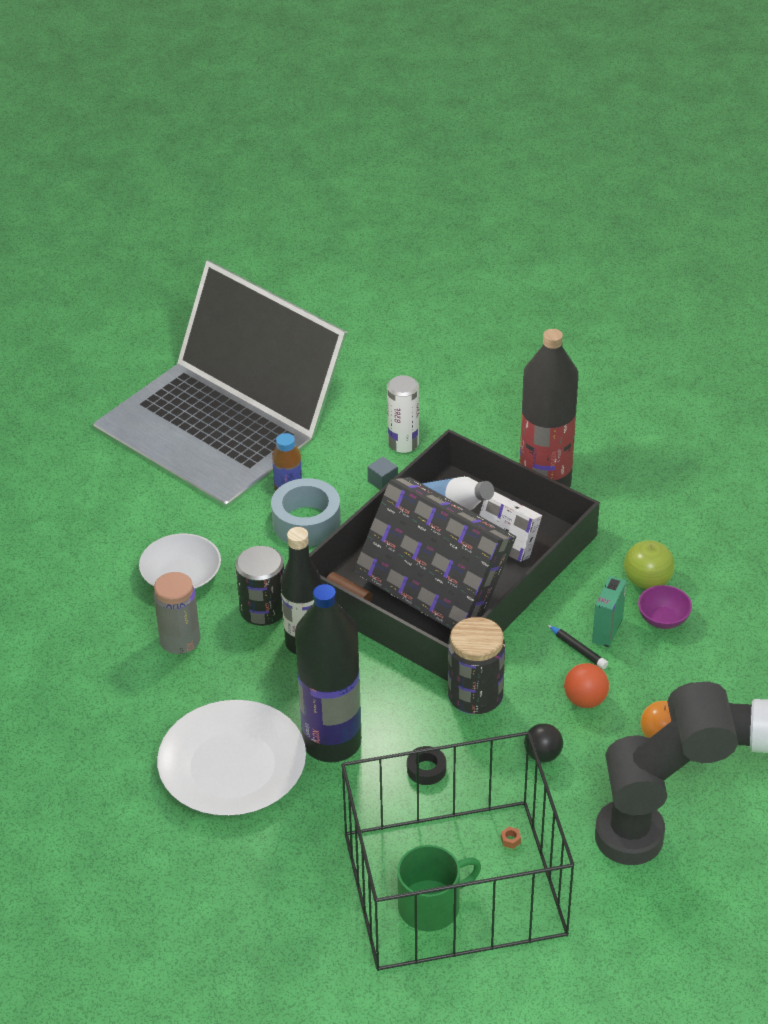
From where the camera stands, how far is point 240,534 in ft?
10.754

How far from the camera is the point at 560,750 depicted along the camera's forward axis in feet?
9.510

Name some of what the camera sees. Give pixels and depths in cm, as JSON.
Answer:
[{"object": "bottle", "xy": [286, 460], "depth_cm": 328.9}]

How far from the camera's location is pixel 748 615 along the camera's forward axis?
10.264ft

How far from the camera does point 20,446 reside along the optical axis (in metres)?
3.444

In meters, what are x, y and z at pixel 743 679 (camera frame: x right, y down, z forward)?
(0.543, 0.253, 3.032)

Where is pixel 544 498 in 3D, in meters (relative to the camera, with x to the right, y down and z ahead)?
(0.263, -0.022, 3.284)

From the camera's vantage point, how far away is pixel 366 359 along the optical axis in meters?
3.600

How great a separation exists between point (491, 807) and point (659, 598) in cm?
48.9

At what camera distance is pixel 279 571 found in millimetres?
3065

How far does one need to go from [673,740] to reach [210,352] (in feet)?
4.141

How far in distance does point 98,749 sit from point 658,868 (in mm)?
831

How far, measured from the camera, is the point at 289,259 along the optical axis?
3.822 m

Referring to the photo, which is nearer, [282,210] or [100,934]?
[100,934]

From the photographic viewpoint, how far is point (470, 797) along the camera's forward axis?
2.877 meters

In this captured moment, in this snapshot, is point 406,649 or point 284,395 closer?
point 406,649

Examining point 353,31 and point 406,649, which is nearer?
point 406,649

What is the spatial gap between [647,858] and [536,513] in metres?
0.645
